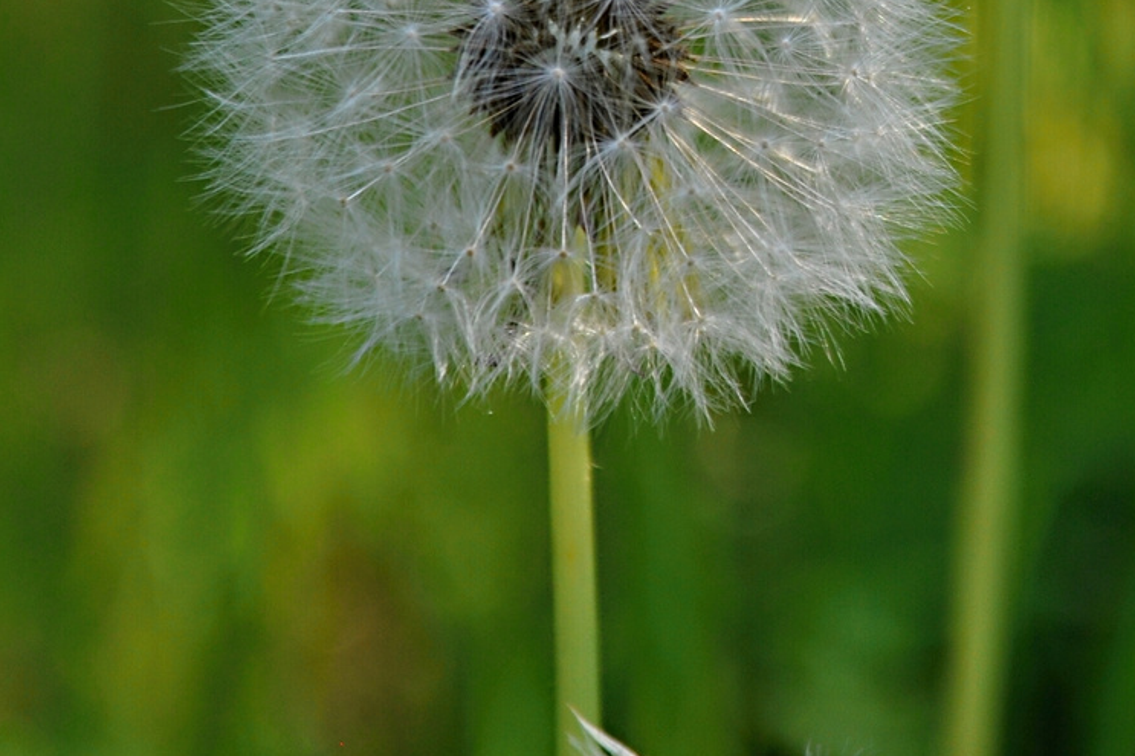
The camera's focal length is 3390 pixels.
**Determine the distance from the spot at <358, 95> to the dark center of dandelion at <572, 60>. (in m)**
0.019 metres.

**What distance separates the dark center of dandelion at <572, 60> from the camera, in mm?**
195 millimetres.

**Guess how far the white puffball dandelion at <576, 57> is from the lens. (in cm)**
19.5 centimetres.

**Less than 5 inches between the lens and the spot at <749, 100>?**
No.

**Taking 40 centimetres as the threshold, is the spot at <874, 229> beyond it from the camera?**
No.

